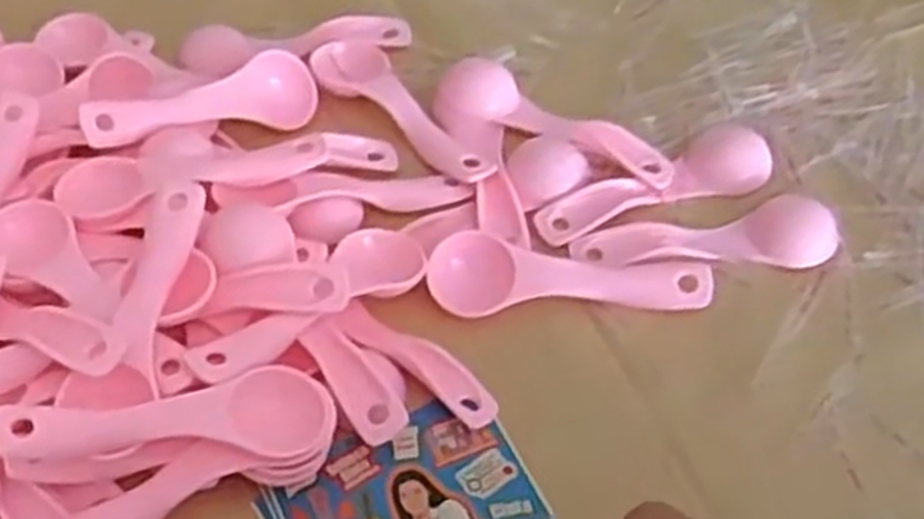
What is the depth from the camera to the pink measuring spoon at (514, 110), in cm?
47.5
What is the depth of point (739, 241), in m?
0.439
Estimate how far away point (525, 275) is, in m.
0.428
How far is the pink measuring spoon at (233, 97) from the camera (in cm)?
47.6
